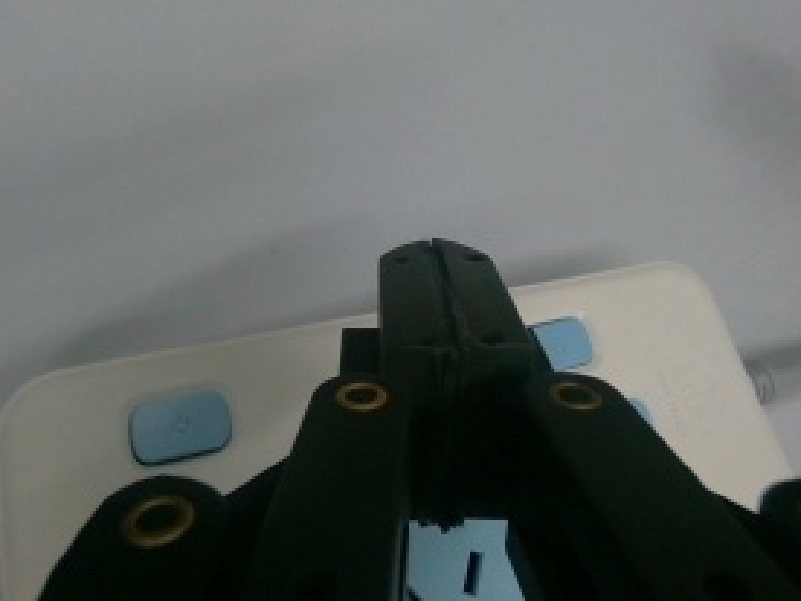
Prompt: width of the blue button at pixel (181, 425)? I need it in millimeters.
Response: 12 mm

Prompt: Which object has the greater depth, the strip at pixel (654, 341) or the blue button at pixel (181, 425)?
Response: the strip

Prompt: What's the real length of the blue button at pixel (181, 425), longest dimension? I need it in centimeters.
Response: 1.9 cm

